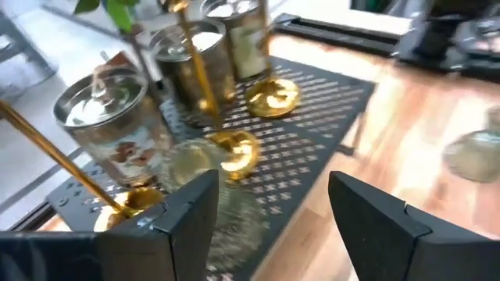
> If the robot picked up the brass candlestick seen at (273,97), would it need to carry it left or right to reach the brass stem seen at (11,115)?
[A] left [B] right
A
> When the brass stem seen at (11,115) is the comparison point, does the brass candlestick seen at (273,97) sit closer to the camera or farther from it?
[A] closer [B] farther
B
